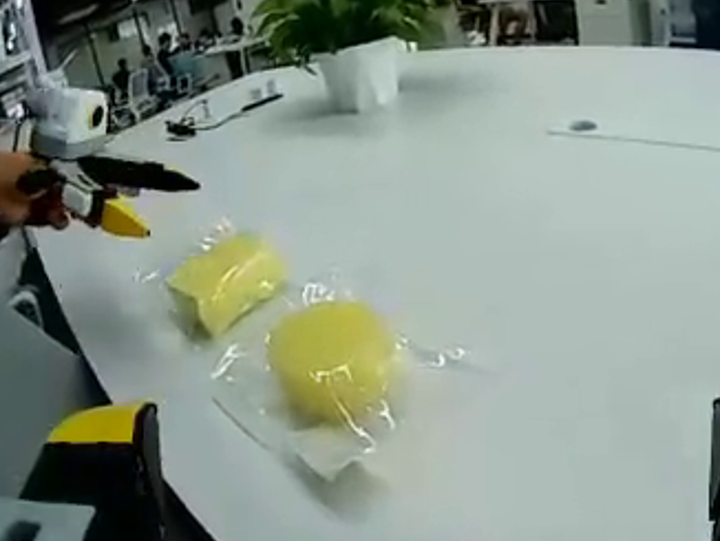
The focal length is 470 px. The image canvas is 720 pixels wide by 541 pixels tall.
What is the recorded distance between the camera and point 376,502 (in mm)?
226

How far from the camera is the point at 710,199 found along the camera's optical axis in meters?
0.34

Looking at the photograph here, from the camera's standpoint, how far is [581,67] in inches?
30.99

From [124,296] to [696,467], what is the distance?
1.752ft

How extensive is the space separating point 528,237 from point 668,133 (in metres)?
0.28

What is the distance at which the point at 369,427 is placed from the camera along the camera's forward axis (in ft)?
0.86

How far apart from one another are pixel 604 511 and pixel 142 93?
6243mm

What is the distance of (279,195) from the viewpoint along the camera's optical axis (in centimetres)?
60.4

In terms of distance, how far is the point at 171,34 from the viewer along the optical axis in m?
5.59

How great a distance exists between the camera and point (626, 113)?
1.781ft

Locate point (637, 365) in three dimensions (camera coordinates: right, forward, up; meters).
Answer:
(0.162, 0.240, -0.063)

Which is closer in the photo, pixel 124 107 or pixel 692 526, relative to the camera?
pixel 692 526

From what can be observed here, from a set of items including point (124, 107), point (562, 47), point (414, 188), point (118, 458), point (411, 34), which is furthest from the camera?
point (124, 107)

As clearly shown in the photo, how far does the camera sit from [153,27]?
547.2 cm

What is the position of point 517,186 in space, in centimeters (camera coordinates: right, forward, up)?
(16.3, 45.7, 8.6)

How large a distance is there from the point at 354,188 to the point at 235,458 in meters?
0.37

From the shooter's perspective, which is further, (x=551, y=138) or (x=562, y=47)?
(x=562, y=47)

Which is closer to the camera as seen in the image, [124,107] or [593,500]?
[593,500]

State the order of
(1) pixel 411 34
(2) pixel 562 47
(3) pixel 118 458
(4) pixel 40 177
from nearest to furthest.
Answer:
(3) pixel 118 458, (4) pixel 40 177, (1) pixel 411 34, (2) pixel 562 47

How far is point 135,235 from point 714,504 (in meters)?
0.40

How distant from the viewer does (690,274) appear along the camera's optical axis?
279 mm

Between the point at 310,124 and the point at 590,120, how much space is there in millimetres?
517

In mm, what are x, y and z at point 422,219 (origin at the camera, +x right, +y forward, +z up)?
(62, 452, 50)
